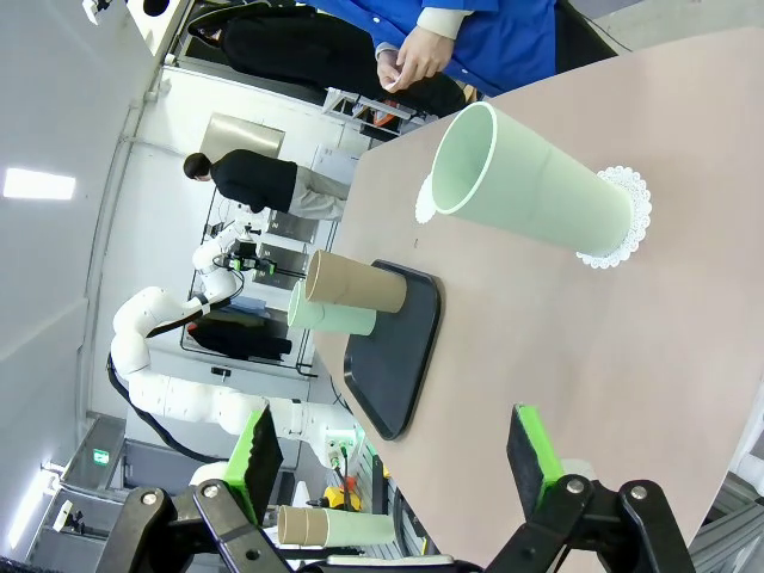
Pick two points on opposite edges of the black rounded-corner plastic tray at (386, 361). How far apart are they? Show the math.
True size: about 26.0 cm
Edge pixels: (369, 416), (413, 270)
Apparent size = sqrt((413 - 369)^2 + (416 - 270)^2) = 152 px
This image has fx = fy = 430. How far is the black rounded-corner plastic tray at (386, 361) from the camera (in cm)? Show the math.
Distance from the camera = focal length * true size / apparent size = 430 * 26.0 / 152 = 73.6 cm
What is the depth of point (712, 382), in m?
0.228
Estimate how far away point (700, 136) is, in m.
0.260
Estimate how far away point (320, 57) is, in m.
2.094
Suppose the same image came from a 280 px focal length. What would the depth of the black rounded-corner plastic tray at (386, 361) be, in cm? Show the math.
Distance from the camera = focal length * true size / apparent size = 280 * 26.0 / 152 = 47.9 cm
